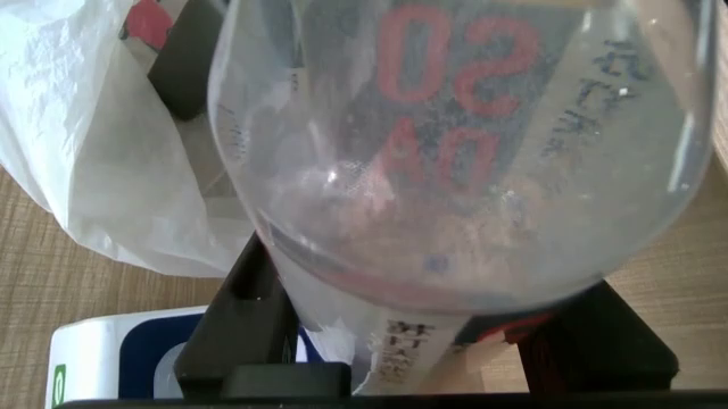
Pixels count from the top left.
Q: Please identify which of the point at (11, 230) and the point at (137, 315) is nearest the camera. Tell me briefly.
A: The closer one is the point at (137, 315).
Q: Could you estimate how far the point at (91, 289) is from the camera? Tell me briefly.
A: The camera is 19.4 centimetres from the point at (91, 289).
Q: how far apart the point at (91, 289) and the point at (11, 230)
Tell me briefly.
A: That's roughly 4.5 centimetres.
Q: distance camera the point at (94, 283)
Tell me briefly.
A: About 19.5 centimetres from the camera.
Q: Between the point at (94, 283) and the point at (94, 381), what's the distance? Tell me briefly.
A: ~7.3 centimetres
